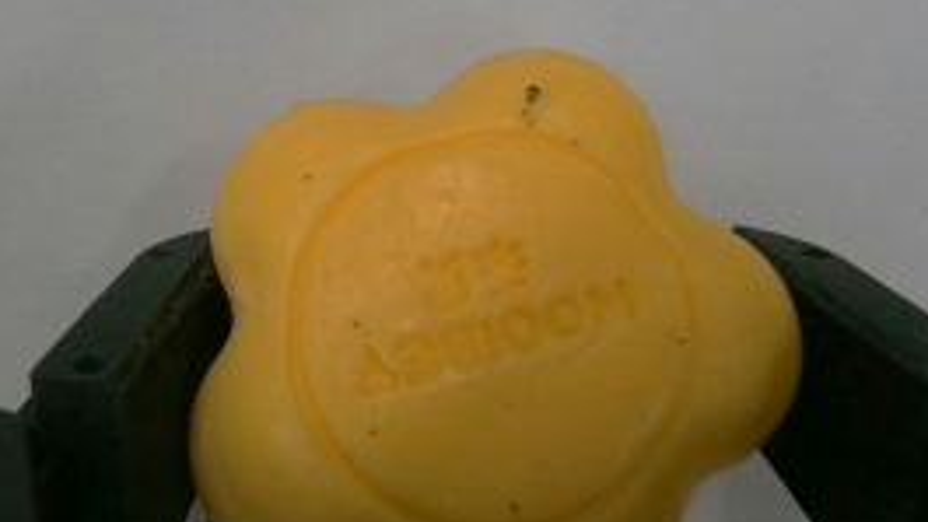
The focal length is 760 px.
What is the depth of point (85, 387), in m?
0.064
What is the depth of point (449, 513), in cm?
6.1
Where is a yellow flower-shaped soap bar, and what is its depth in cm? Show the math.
Location: (513, 352)
Edges: (225, 182), (692, 486)
Span in pixels = √((692 − 225)² + (486 − 182)²) = 557 px
Actual span ≈ 5.0 cm
Depth = focal length × actual span / span in pixels = 760 × 5.0 / 557 = 6.8 cm
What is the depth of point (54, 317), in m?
0.107
